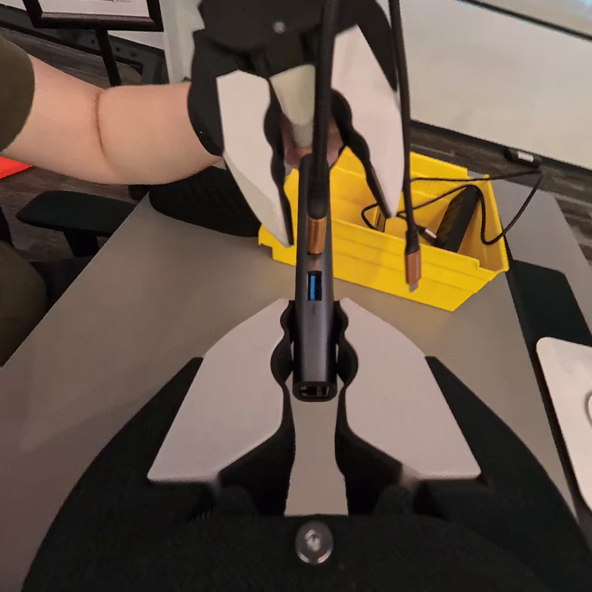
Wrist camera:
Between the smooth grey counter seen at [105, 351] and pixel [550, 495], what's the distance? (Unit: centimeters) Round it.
37 cm

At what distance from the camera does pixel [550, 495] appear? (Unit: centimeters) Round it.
5 cm

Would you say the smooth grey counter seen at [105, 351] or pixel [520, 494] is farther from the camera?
The smooth grey counter seen at [105, 351]

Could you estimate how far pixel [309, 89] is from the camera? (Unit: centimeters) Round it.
19 cm

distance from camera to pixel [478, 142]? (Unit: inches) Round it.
105 in

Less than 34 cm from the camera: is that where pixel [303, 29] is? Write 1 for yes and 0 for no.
1

